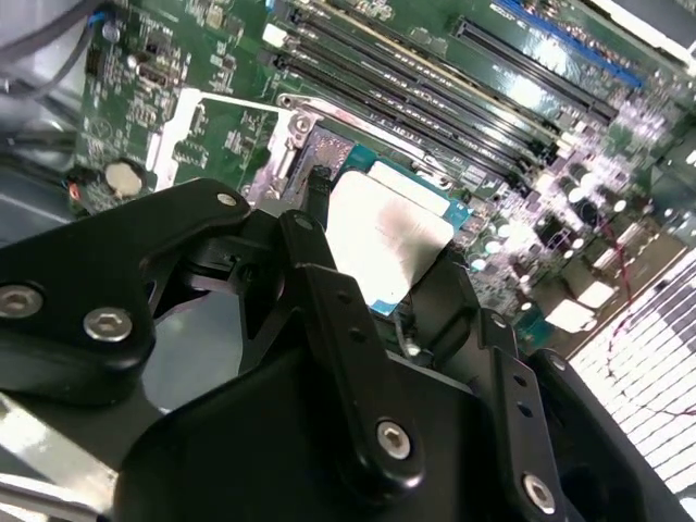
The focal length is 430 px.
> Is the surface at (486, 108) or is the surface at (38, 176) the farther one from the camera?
The surface at (38, 176) is the more distant one.
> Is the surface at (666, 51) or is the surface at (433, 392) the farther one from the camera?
The surface at (666, 51) is the more distant one.
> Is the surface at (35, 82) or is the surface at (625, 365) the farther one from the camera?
The surface at (625, 365) is the more distant one.
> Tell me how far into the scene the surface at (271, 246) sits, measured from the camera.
Its depth is about 105 millimeters.
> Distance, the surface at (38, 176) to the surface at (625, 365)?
Straight line: 438 millimeters.
